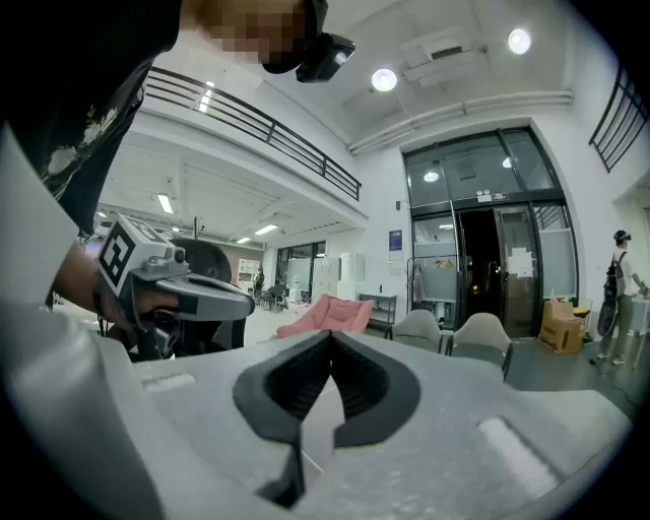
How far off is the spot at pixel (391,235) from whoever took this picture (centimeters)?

340 cm

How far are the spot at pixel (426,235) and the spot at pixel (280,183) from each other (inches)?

125 in

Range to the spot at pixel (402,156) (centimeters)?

358 cm

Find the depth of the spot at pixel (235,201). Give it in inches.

124 in

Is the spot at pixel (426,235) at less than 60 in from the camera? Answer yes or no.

no

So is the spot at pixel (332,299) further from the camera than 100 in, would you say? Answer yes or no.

no

